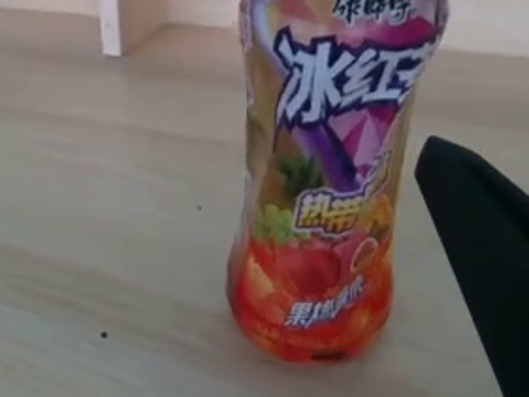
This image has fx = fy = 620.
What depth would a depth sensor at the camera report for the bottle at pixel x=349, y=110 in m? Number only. 0.186
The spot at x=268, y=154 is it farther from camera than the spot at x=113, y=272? No.
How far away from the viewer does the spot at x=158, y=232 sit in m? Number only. 0.316
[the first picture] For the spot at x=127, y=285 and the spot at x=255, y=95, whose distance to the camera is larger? spot at x=127, y=285
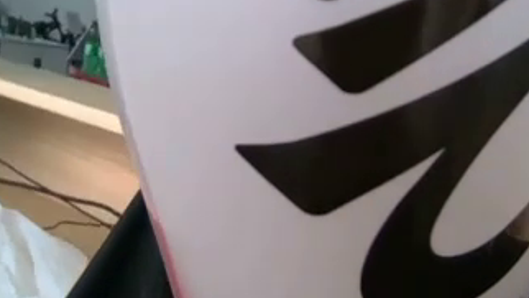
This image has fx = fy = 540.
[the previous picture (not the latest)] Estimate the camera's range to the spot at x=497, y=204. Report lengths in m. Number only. 0.107
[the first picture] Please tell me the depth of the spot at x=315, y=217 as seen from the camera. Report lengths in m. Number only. 0.213
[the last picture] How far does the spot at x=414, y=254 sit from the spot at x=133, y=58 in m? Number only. 0.040
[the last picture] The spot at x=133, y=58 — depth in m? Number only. 0.063
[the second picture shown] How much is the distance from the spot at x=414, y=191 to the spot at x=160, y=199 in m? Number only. 0.033
